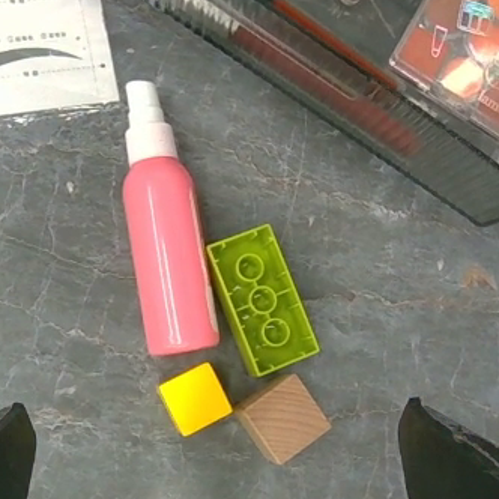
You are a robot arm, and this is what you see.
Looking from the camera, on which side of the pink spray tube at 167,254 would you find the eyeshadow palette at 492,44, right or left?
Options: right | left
right
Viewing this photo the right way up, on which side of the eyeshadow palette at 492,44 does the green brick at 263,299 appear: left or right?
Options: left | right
left
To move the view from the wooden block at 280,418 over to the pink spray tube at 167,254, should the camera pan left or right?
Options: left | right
left
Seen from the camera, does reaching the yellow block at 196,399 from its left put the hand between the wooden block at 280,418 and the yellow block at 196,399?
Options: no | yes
no
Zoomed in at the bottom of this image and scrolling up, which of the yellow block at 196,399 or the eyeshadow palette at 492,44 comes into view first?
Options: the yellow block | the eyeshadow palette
the yellow block
